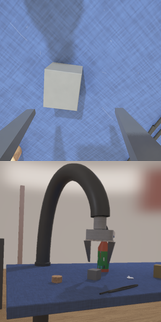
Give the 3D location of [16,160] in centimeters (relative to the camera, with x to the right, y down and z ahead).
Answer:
(-10.2, 12.7, 21.2)

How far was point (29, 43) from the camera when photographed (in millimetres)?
171

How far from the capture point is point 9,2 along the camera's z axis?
15.6cm

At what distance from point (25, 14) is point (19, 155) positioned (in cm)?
21.6

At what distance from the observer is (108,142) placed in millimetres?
218

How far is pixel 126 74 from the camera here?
17.9 centimetres

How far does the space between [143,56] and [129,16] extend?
0.053m

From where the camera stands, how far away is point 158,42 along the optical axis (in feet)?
0.537

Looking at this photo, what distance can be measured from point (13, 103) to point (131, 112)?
178 mm

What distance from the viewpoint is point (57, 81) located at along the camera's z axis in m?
0.145

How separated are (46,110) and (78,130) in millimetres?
62

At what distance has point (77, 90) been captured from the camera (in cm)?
14.7

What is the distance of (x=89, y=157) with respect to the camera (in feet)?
0.758

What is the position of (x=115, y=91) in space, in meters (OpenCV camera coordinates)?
(0.051, 0.016, 0.188)

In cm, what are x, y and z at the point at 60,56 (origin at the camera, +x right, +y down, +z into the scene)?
(-2.6, -3.2, 17.5)

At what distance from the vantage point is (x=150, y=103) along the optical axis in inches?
7.56
